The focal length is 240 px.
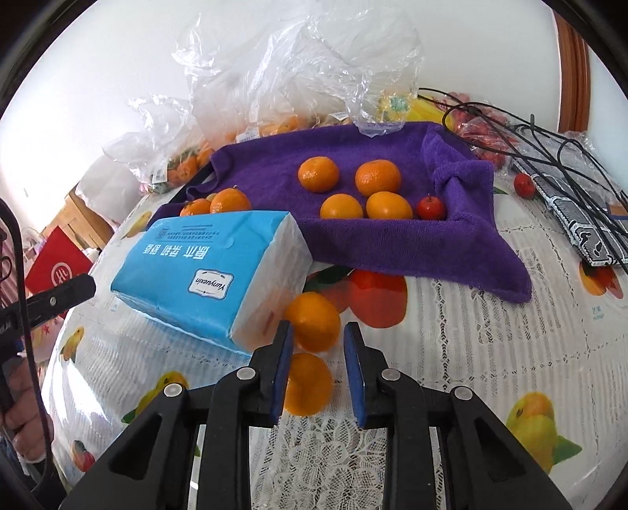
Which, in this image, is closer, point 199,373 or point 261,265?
point 261,265

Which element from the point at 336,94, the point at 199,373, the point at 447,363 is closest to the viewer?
the point at 447,363

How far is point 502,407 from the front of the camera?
8.9 centimetres

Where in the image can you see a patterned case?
(569,219)

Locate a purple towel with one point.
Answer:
(392, 157)

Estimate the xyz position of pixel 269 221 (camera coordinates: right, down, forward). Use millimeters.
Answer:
(-29, -27, 140)

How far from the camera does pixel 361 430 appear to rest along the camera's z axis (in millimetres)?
106

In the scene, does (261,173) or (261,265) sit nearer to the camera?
(261,265)

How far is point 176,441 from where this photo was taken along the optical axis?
0.149 ft

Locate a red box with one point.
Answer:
(55, 267)

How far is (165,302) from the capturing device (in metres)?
0.120

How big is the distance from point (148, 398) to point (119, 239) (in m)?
0.343

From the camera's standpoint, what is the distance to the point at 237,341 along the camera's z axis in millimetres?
105

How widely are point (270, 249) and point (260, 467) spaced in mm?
126

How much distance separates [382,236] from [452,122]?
0.241 metres

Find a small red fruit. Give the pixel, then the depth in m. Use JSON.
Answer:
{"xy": [430, 206], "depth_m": 0.170}

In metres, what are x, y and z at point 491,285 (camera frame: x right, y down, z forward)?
(0.117, 0.013, 0.133)

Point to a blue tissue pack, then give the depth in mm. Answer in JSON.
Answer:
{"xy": [208, 270], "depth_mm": 123}

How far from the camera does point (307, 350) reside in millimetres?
129

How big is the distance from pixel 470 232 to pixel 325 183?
0.147 metres

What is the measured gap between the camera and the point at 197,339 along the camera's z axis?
0.166 m

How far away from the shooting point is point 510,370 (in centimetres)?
10.0
